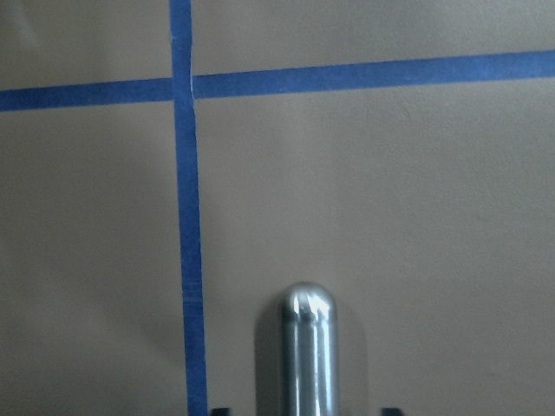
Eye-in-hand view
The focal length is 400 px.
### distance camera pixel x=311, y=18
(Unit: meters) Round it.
0.16

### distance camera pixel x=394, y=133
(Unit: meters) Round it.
0.16

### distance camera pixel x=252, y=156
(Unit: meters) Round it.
0.17

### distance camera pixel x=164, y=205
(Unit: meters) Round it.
0.18

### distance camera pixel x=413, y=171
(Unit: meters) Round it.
0.16

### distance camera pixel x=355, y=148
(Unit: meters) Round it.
0.16

